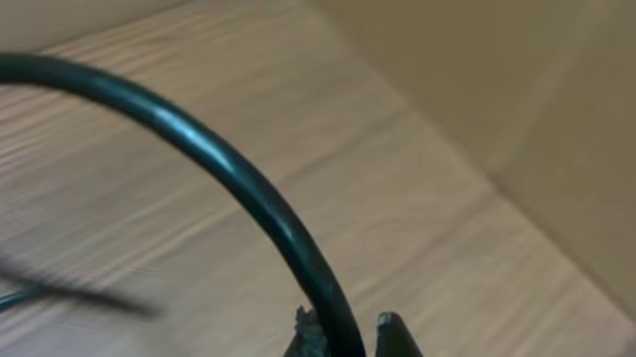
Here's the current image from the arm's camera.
Q1. What's the depth of the spot at pixel [61, 103] in this frame, in inches? Round it.
A1. 15

Q2. How far back from the lens is the spot at pixel [375, 312], in inches? Round it.
A2. 13

Q3. Can you tell how far the spot at pixel [484, 28] is from the camera, in inches? Round it.
A3. 13

Q4. I'd like the distance from the camera to the spot at pixel [621, 71]. Answer in inches. Round it.
A4. 10

